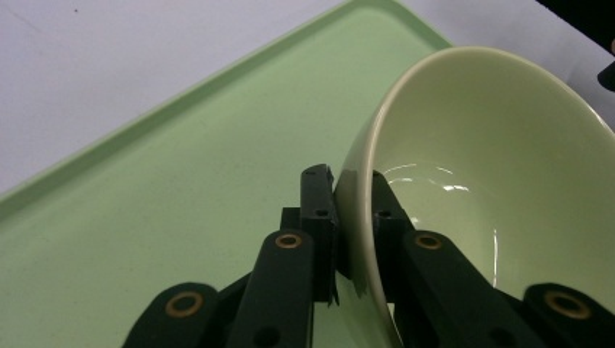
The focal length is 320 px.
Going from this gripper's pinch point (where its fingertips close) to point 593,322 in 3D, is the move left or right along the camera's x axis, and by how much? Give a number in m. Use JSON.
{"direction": "right", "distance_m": 0.035}

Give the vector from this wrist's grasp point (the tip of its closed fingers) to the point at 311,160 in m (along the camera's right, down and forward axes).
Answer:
(-0.008, -0.015, 0.076)

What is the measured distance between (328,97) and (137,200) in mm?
132

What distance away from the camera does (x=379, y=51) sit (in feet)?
0.817

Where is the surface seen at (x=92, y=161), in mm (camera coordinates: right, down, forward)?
(-103, -6, 149)

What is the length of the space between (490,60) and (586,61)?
344 millimetres

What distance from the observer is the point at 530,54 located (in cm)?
31.0

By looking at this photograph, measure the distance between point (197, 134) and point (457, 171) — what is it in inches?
5.33

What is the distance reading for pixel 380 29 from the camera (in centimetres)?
26.1

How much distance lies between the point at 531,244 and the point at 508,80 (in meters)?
0.069

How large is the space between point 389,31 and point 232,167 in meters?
0.185

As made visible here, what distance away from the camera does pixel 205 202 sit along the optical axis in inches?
6.32

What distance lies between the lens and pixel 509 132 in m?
0.122

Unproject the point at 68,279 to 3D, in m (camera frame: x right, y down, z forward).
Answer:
(-0.100, 0.045, 0.131)

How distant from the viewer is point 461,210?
5.66 inches

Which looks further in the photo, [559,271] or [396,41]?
[396,41]

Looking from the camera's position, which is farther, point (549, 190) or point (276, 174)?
point (276, 174)

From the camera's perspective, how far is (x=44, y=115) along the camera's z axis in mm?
159

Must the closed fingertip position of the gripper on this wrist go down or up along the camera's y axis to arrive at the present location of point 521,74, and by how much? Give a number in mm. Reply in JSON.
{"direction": "up", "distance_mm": 40}

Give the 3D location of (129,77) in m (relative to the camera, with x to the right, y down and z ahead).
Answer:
(-0.102, -0.056, 0.181)

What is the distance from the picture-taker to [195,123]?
6.99 inches

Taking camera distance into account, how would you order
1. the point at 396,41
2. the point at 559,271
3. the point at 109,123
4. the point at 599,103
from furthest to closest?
the point at 599,103, the point at 396,41, the point at 109,123, the point at 559,271

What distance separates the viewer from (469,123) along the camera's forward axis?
4.94 inches

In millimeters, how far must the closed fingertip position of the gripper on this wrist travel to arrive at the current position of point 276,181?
70

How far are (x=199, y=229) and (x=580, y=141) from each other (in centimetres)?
15.8

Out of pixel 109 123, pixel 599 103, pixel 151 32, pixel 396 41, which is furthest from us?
pixel 599 103
